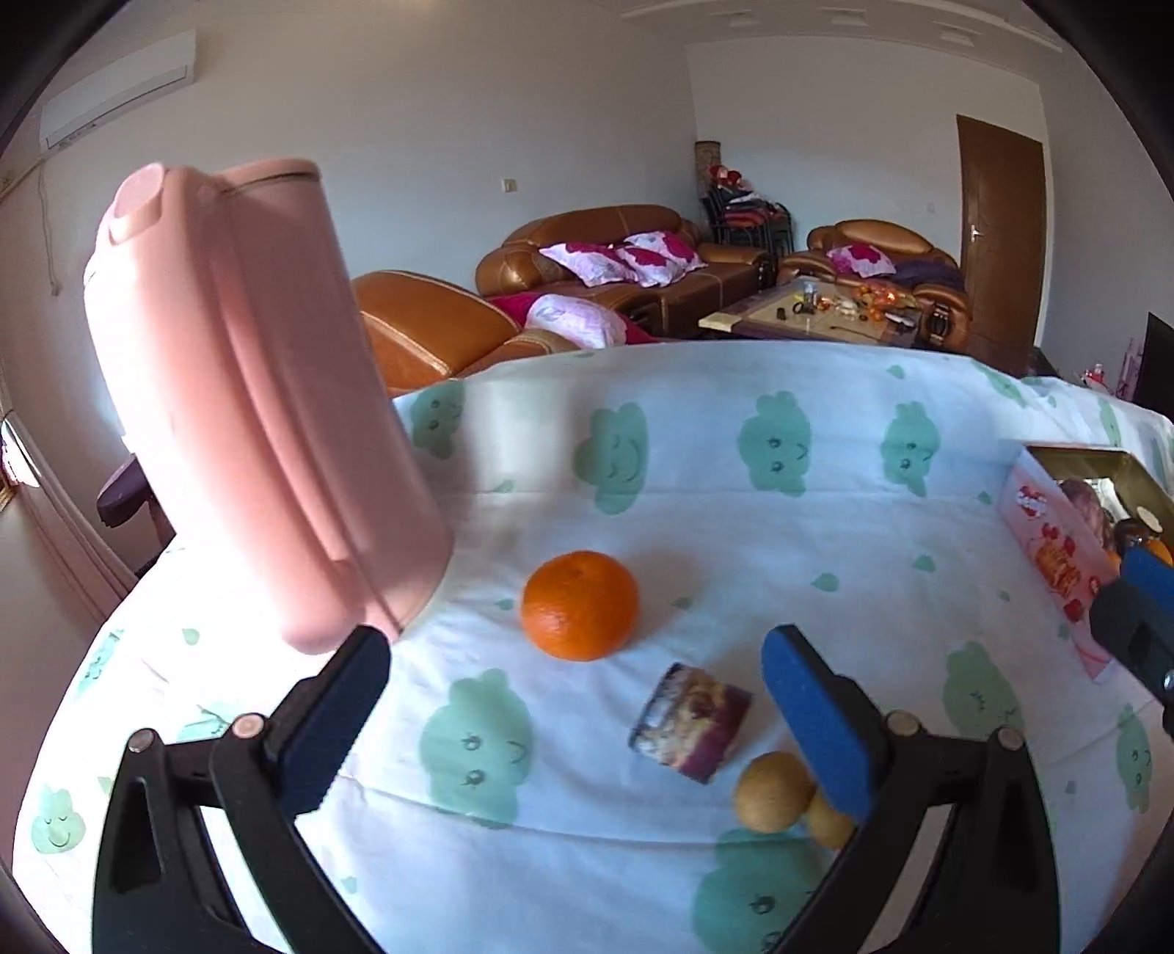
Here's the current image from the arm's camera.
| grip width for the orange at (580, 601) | 4.5 centimetres |
